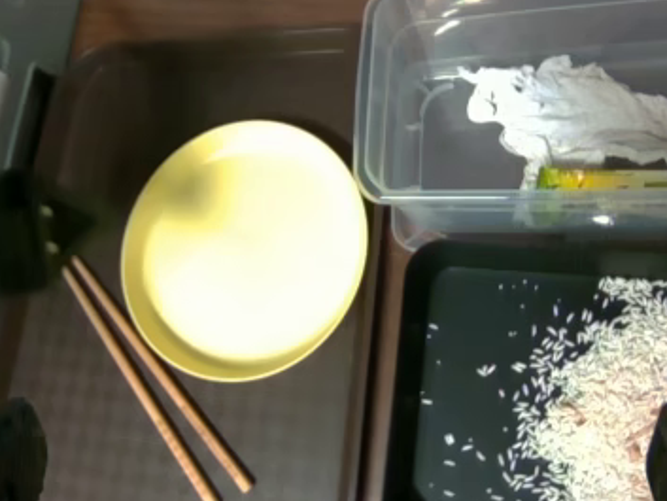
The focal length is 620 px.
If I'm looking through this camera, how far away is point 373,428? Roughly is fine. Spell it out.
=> thirty-nine centimetres
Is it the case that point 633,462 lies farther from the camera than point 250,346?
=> no
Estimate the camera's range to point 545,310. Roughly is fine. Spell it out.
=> thirty-eight centimetres
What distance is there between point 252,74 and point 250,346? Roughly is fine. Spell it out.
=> twenty-one centimetres
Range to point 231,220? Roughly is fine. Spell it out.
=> forty-five centimetres
